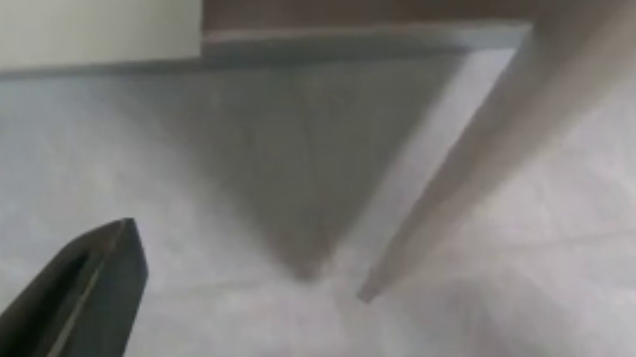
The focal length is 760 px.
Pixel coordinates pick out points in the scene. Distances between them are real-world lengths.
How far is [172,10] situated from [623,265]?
2.045 feet

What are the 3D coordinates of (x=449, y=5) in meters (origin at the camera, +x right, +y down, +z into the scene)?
(0.151, -0.194, 0.878)

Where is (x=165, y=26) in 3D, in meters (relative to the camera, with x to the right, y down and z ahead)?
(-0.144, -0.143, 0.760)

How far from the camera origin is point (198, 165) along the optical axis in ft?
2.929

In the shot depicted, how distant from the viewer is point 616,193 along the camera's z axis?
3.212 feet

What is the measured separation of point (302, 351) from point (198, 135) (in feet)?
0.917

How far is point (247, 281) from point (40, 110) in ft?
0.984

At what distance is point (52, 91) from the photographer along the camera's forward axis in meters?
0.891

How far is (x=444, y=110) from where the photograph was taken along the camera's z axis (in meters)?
0.978

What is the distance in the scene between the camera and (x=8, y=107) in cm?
87.5

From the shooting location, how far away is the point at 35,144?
867 millimetres

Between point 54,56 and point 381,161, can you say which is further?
point 381,161

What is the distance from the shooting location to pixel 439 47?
38.67 inches

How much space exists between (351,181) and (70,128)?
325 mm

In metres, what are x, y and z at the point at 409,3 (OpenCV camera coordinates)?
(0.105, -0.194, 0.869)

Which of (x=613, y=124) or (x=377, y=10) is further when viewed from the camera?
(x=613, y=124)

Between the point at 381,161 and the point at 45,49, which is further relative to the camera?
the point at 381,161

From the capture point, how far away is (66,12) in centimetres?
70.9

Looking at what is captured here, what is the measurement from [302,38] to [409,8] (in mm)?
126

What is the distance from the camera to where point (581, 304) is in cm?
91.1

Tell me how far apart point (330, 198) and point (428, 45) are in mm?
229
